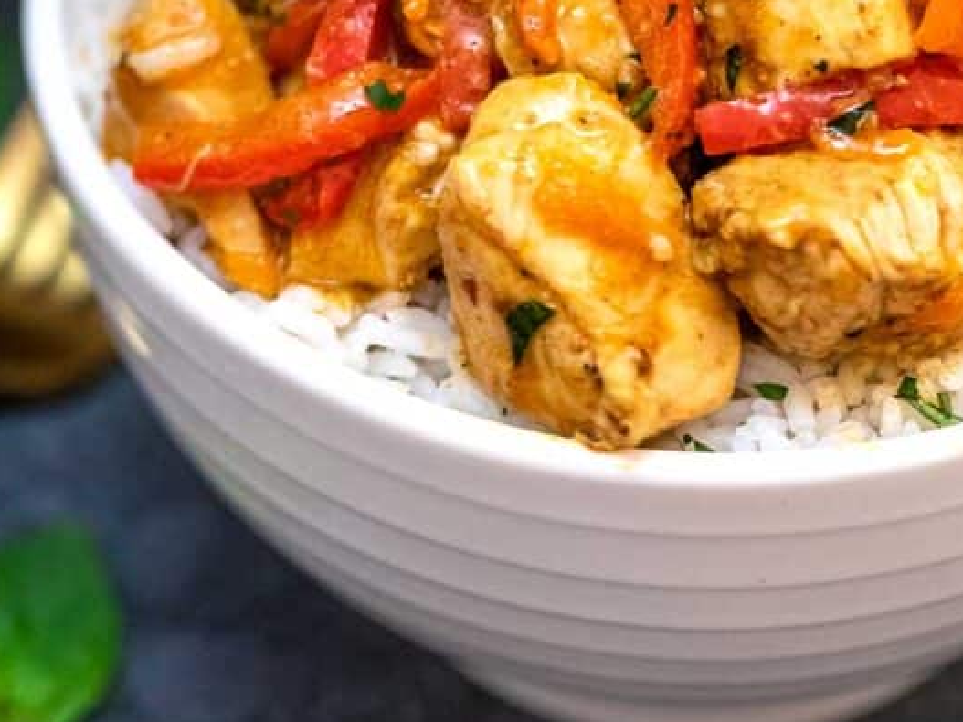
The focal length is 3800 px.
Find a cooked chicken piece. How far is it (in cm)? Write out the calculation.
Location: (578, 267)
Endpoints: (499, 86), (655, 435)
Apparent size = sqrt((655 - 499)^2 + (435 - 86)^2) = 382 px
Physical size ≈ 3.9 cm
Depth = focal length * physical size / apparent size = 3800 * 3.9 / 382 = 38.8 cm
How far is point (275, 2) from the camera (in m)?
0.432
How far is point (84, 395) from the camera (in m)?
0.503
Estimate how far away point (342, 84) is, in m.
0.414
